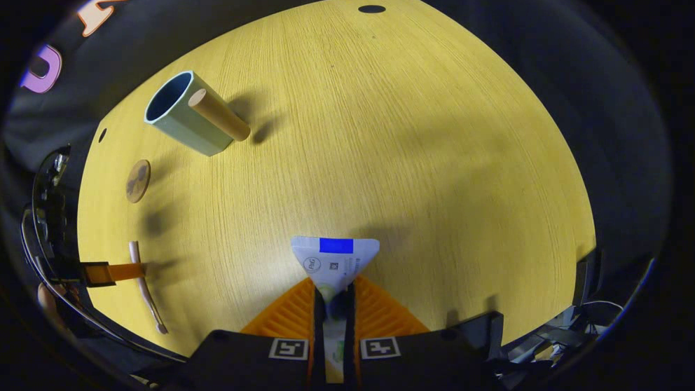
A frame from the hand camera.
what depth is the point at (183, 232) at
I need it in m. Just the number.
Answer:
0.23
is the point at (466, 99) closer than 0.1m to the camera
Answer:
No
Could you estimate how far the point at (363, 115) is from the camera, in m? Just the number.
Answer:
0.23
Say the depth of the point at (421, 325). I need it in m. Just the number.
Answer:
0.08
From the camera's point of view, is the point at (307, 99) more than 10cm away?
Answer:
Yes
